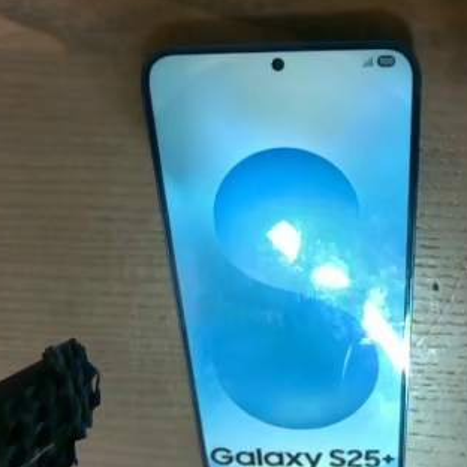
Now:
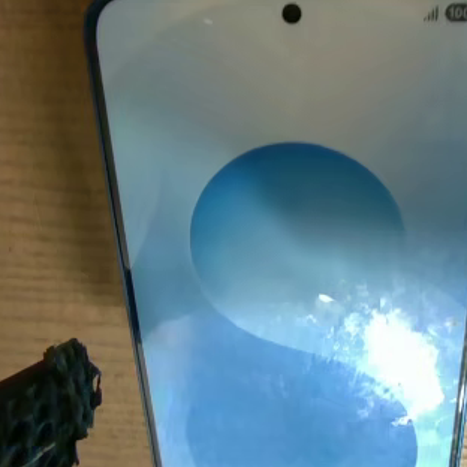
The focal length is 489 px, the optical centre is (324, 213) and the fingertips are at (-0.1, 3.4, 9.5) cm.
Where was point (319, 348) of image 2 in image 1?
[304, 290]
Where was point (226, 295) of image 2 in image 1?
[238, 252]
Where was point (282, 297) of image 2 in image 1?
[277, 253]
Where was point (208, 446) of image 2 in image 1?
[229, 366]
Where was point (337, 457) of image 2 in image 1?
[321, 370]
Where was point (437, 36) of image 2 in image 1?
[372, 77]
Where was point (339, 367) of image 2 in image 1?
[319, 303]
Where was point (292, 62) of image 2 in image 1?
[279, 95]
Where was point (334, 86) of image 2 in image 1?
[308, 109]
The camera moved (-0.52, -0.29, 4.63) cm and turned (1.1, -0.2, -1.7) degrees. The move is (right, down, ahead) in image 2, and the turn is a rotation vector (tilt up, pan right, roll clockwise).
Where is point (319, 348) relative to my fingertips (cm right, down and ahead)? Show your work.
In image 1: (304, 290)
Lens distortion: small
Without the rotation = (304, 290) rotated by (-1.1, 0.2, 1.7) degrees = (303, 299)
Shift in y = 299 - 348 = -49 px
Pixels from centre = 299 - 213 = 86 px
Depth = (focal length * move down - pixels from centre * move ahead) / shift = (489 * (-0.29) - 86 * 4.63) / (-49) = (-141.81 - 398.18) / (-49) = -539.99 / (-49) = 11.0 cm
Right of the camera = (x - centre x) * depth / focal length = (319 - 324) * 11.0 / 489 = -0.1 cm
Down from the camera = (y - centre y) * depth / focal length = (348 - 213) * 11.0 / 489 = 3.0 cm
Offset = (right, down, depth) - fingertips = (-0.1, 3.0, 11.0) - (-0.1, 3.4, 9.5) = (0.0, -0.4, 1.5) cm
Between the fingers? maybe
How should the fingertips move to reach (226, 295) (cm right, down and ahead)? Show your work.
In image 1: (238, 252)
Lens distortion: small
Without the rotation = (238, 252) rotated by (-1.1, 0.2, 1.7) degrees = (238, 259)
Shift in y = 259 - 295 = -36 px
Pixels from centre = 259 - 213 = 46 px
Depth = (focal length * move down - pixels from centre * move ahead) / shift = (489 * (-0.29) - 46 * 4.63) / (-36) = (-141.81 - 212.98) / (-36) = -354.79 / (-36) = 9.9 cm
Right of the camera = (x - centre x) * depth / focal length = (226 - 324) * 9.9 / 489 = -2.0 cm
Down from the camera = (y - centre y) * depth / focal length = (295 - 213) * 9.9 / 489 = 1.7 cm
Offset = (right, down, depth) - fingertips = (-2.0, 1.7, 9.9) - (-0.1, 3.4, 9.5) = (-1.9, -1.7, 0.4) cm
Between the fingers? maybe
